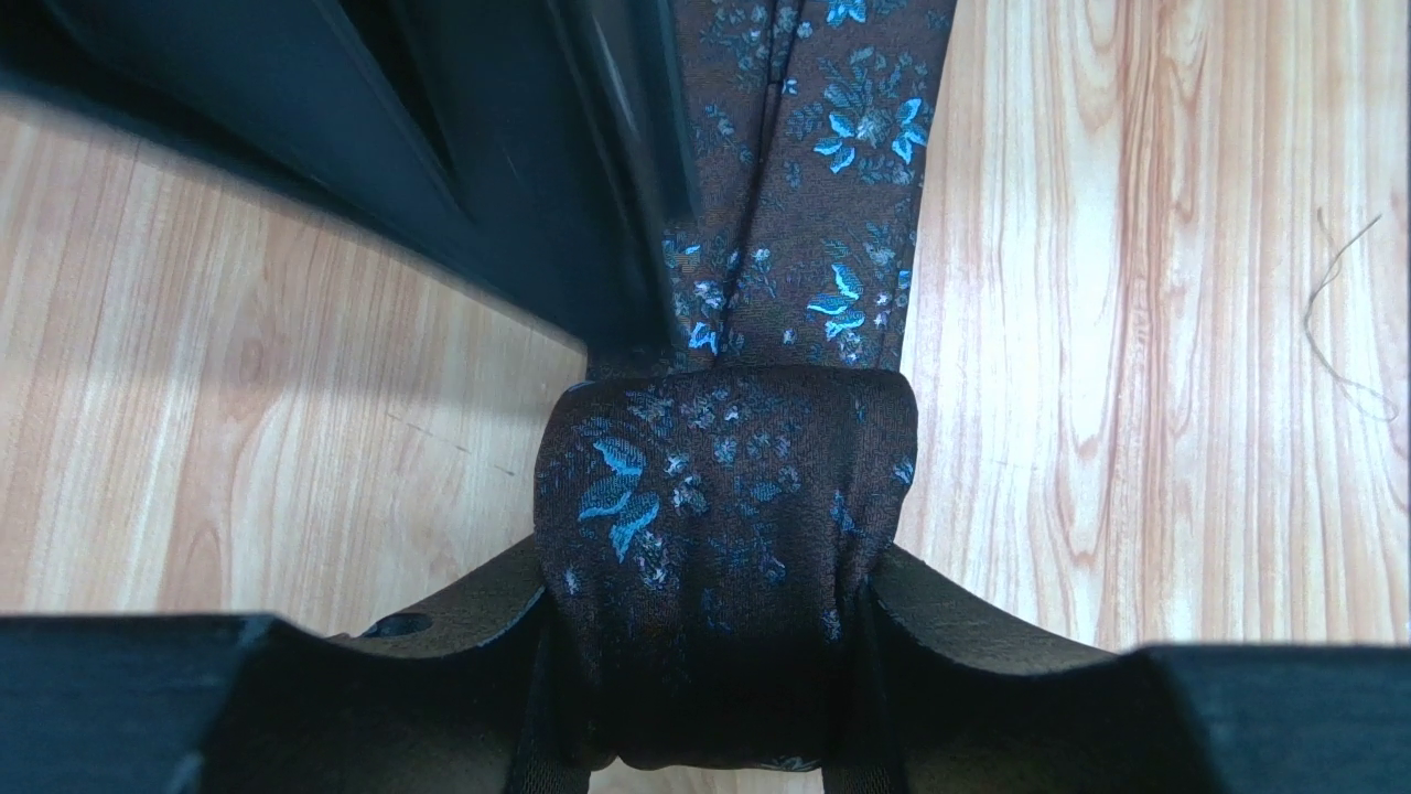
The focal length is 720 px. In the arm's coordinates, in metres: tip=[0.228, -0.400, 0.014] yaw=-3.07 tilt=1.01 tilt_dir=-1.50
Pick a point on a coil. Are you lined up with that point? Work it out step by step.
Coil: at (721, 530)
Spot straight below the gripper: (711, 495)
Offset right in the image ≈ 0.003 m
Offset up in the image ≈ -0.004 m
Image right, in the arm's axes = (cos(yaw), sin(yaw)) = (cos(-3.07), sin(-3.07)) = (-0.997, -0.072)
Image up, in the arm's axes = (-sin(yaw), cos(yaw)) = (0.072, -0.997)
Move = offset right × image right + offset up × image up = 0.003 × (-0.997, -0.072) + (-0.004) × (0.072, -0.997) = (-0.003, 0.004) m
Target = tip + move = (0.228, -0.400) + (-0.003, 0.004) = (0.225, -0.396) m
Length of the move = √((-0.003)² + 0.004²) = 0.005 m
Lined up (within 0.02 m)? 0.005 < 0.02, so yes
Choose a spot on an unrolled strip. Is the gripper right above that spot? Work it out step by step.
Unrolled strip: at (829, 165)
Spot straight below the gripper: (711, 495)
Offset right in the image ≈ 0.024 m
Offset up in the image ≈ 0.065 m
Image right, in the arm's axes = (cos(yaw), sin(yaw)) = (cos(-3.07), sin(-3.07)) = (-0.997, -0.072)
Image up, in the arm's axes = (-sin(yaw), cos(yaw)) = (0.072, -0.997)
Move = offset right × image right + offset up × image up = 0.024 × (-0.997, -0.072) + 0.065 × (0.072, -0.997) = (-0.019, -0.067) m
Target = tip + move = (0.228, -0.400) + (-0.019, -0.067) = (0.209, -0.467) m
Length of the move = √((-0.019)² + (-0.067)²) = 0.070 m
Lined up (within 0.02 m)? 0.070 ≥ 0.02, so no
